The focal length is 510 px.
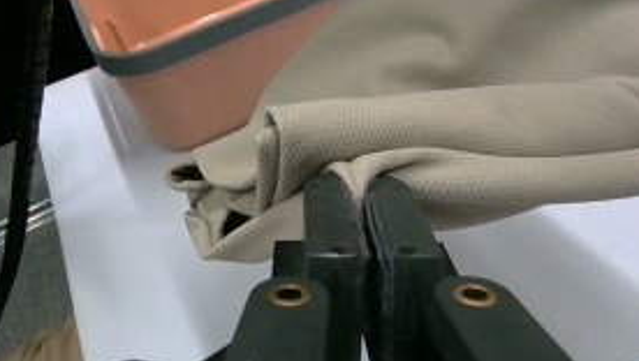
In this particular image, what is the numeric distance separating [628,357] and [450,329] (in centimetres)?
20.5

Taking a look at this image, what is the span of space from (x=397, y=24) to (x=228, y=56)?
18.5 centimetres

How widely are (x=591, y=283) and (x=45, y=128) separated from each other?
41.7 centimetres

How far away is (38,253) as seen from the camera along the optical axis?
121.2 cm

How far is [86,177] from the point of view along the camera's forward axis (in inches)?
14.50

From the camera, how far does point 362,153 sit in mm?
118

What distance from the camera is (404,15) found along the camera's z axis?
162mm

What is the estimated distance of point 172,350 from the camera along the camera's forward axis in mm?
259

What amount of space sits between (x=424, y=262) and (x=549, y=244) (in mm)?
218

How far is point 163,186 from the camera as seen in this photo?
1.139 feet

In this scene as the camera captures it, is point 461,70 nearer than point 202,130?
Yes

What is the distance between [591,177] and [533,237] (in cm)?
17.1

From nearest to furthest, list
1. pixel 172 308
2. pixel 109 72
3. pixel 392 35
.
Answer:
pixel 392 35 → pixel 172 308 → pixel 109 72

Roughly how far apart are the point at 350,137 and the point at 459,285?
50mm

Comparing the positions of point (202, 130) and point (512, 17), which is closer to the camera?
point (512, 17)

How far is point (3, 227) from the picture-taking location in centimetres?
134.5

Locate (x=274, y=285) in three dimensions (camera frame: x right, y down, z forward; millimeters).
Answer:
(-6, 15, 72)

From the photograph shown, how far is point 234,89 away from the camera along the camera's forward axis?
0.345 m

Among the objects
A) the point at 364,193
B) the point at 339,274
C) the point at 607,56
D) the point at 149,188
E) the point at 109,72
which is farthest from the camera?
the point at 149,188

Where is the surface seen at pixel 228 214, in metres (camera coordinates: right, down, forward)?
(-0.030, 0.011, 0.167)

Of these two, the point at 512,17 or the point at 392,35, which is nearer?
the point at 512,17

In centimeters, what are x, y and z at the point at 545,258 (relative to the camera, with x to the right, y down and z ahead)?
(11.6, 4.0, 26.0)

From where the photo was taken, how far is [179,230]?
31.6cm
